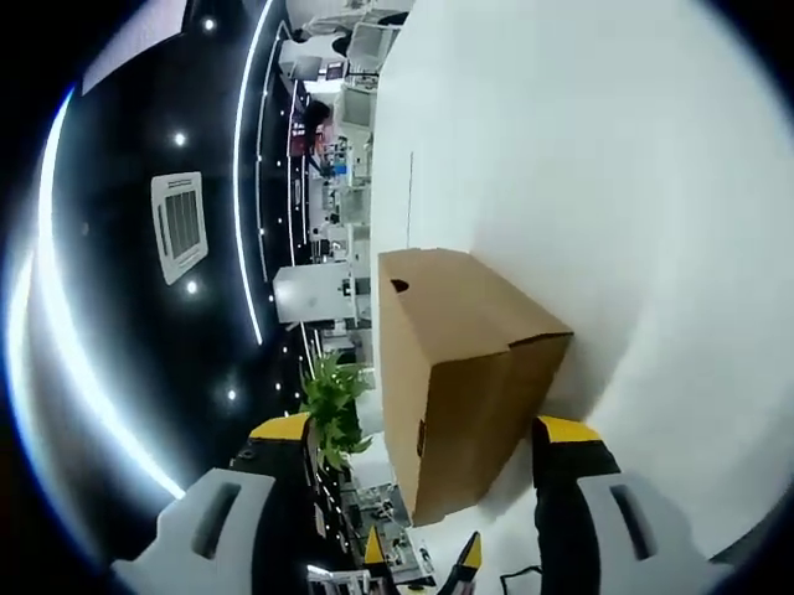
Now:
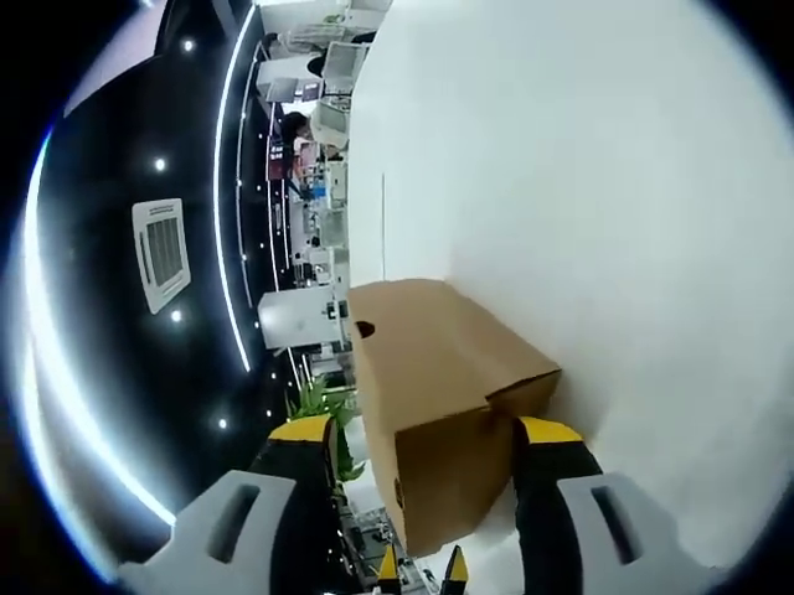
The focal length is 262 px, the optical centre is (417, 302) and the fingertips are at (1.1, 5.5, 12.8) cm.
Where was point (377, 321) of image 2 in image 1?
[410, 280]
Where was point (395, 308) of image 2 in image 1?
[426, 270]
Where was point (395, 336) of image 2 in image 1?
[427, 292]
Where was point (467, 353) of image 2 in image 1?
[491, 310]
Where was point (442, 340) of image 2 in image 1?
[469, 298]
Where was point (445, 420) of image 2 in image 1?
[473, 359]
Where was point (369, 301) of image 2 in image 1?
[402, 263]
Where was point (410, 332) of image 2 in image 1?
[441, 290]
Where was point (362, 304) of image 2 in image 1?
[396, 265]
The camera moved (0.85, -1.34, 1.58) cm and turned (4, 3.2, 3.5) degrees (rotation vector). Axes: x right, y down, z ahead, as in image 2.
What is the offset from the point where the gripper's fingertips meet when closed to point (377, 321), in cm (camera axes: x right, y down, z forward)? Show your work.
In image 1: (410, 280)
Lens distortion: small
Corrected for the turn = (410, 280) rotated by (-4, -3.2, -3.5) degrees = (395, 299)
Parallax in y = 299 - 321 = -22 px
Pixels from centre = 299 - 302 = -3 px
Depth = (focal length * move down - pixels from centre * move ahead) / parallax = (262 * (-1.34) - (-3) * 1.58) / (-22) = (-351.08 - (-4.74)) / (-22) = -346.34 / (-22) = 15.7 cm
Right of the camera = (x - centre x) * depth / focal length = (377 - 417) * 15.7 / 262 = -2.4 cm
Down from the camera = (y - centre y) * depth / focal length = (321 - 302) * 15.7 / 262 = 1.1 cm
Offset = (right, down, depth) - fingertips = (-2.4, 1.1, 15.7) - (1.1, 5.5, 12.8) = (-3.5, -4.4, 2.9) cm
Would the fingertips close on that exact spot? no
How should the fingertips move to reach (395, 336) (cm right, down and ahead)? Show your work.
In image 1: (427, 292)
Lens distortion: small
Corrected for the turn = (427, 292) rotated by (-4, -3.2, -3.5) degrees = (412, 310)
Parallax in y = 310 - 336 = -26 px
Pixels from centre = 310 - 302 = 8 px
Depth = (focal length * move down - pixels from centre * move ahead) / parallax = (262 * (-1.34) - 8 * 1.58) / (-26) = (-351.08 - 12.64) / (-26) = -363.72 / (-26) = 14.0 cm
Right of the camera = (x - centre x) * depth / focal length = (395 - 417) * 14.0 / 262 = -1.2 cm
Down from the camera = (y - centre y) * depth / focal length = (336 - 302) * 14.0 / 262 = 1.8 cm
Offset = (right, down, depth) - fingertips = (-1.2, 1.8, 14.0) - (1.1, 5.5, 12.8) = (-2.3, -3.7, 1.2) cm
Would the fingertips close on that exact spot? no
